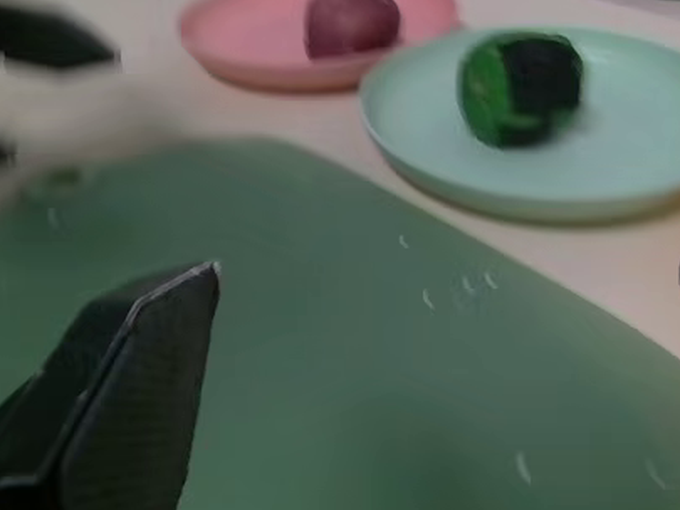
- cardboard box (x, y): Not visible
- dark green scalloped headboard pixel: No dark green scalloped headboard visible
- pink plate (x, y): <245, 26>
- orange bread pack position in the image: Orange bread pack not found
